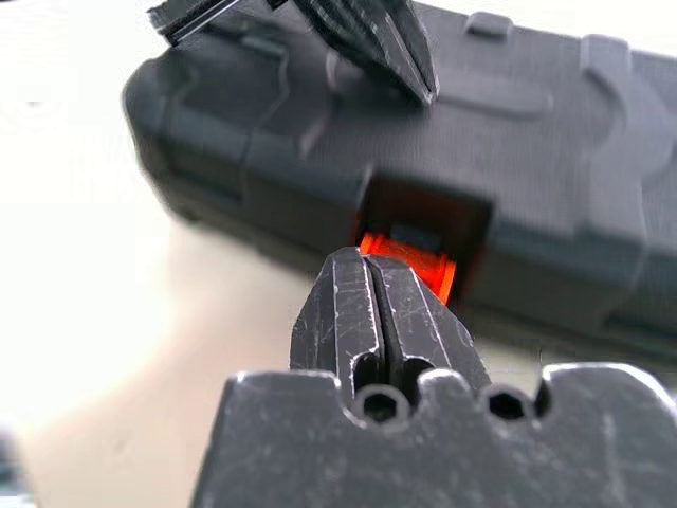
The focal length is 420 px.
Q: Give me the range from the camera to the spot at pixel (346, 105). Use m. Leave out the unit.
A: 0.140
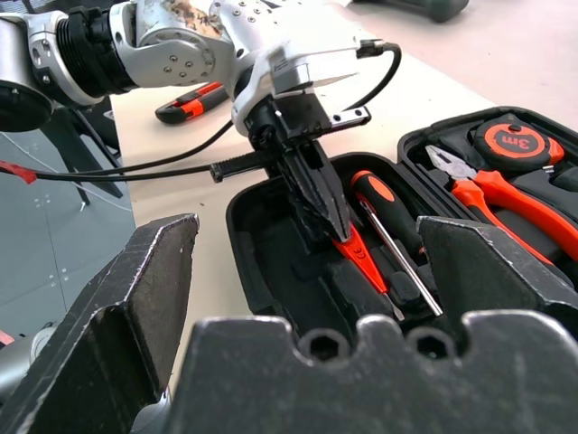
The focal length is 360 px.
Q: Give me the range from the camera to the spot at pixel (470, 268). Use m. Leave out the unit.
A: 0.077
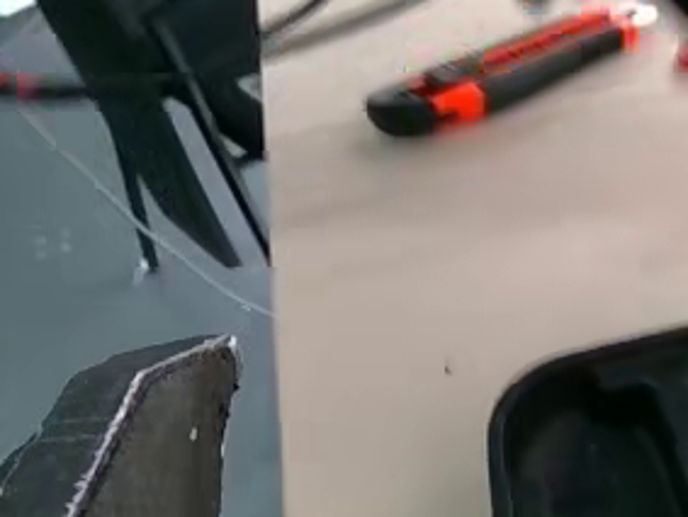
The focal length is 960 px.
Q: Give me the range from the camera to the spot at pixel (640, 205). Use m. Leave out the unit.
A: 0.371
